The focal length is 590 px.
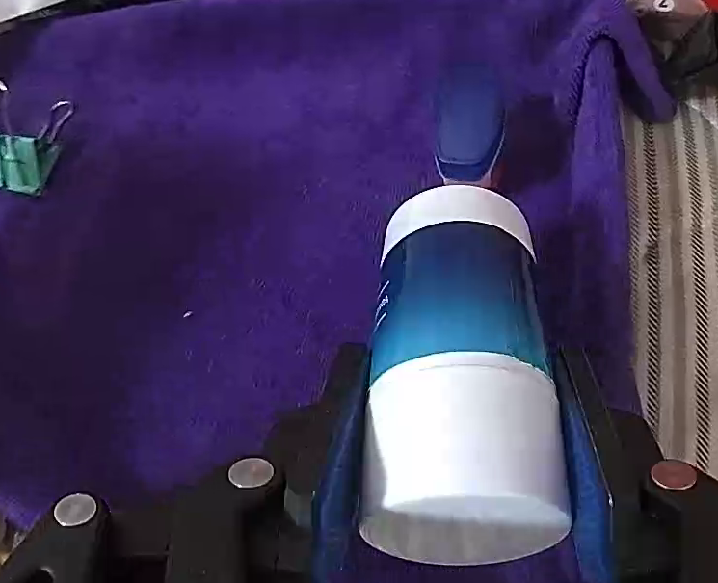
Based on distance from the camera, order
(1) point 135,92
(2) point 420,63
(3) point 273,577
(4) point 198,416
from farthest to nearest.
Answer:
1. (1) point 135,92
2. (2) point 420,63
3. (4) point 198,416
4. (3) point 273,577

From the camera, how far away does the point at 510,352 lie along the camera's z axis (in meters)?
0.098

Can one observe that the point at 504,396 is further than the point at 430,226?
No

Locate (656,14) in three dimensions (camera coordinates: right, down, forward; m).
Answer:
(0.114, -0.106, 0.190)

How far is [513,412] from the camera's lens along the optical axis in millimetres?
91

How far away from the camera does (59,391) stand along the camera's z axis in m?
0.207

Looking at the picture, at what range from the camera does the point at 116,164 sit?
0.243 metres

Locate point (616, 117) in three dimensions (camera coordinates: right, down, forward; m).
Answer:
(0.077, -0.052, 0.161)

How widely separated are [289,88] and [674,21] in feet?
0.520

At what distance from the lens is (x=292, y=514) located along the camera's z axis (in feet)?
0.258

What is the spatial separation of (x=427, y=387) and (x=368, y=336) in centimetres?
9.1

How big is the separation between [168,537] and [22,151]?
229 millimetres

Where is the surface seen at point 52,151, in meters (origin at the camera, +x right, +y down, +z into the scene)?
(-0.150, -0.060, 0.252)

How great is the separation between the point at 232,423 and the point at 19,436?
0.098m

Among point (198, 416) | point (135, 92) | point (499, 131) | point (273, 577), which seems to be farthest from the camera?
point (135, 92)

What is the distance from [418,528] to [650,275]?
0.127 metres

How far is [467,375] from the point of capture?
94mm

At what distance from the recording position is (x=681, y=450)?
0.501 feet

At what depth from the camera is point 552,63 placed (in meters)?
0.187

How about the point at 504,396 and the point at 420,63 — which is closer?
the point at 504,396

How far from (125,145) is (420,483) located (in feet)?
0.708

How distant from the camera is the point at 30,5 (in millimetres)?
235
